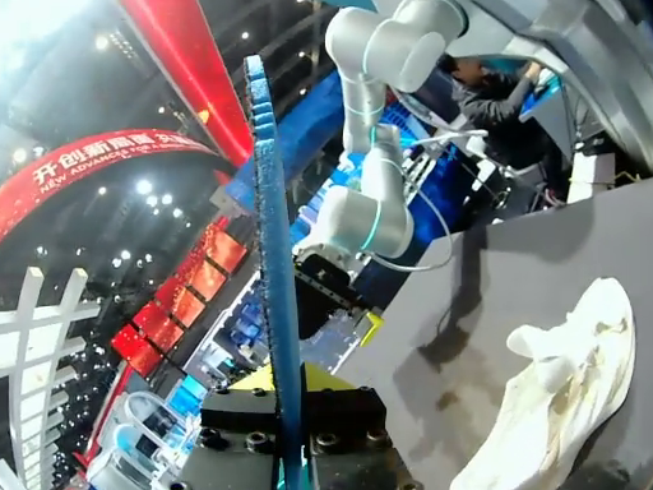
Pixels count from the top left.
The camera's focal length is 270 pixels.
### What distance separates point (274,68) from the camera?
513 cm, roughly.

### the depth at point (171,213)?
About 579 cm.

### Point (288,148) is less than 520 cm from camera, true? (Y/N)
Y

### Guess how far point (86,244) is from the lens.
Depth: 394 cm.

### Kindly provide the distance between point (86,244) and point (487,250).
They're about 630 cm apart.

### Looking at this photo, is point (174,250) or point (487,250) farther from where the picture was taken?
That's point (174,250).

